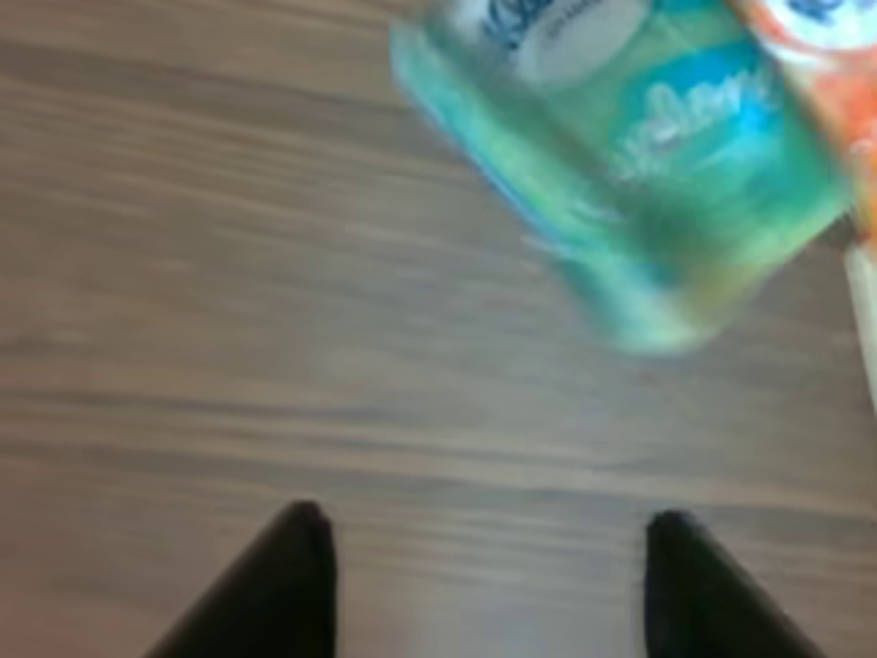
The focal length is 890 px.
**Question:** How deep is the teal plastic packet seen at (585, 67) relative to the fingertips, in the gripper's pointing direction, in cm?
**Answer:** The teal plastic packet seen at (585, 67) lies ahead of the gripper tips, along the gripper axis, by 8 cm.

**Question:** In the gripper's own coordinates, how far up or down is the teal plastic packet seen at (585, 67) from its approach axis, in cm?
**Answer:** For the arm to point straight at the teal plastic packet seen at (585, 67), its up/down shift in the gripper's frame is 3 cm up.

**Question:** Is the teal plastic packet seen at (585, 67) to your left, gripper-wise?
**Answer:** No

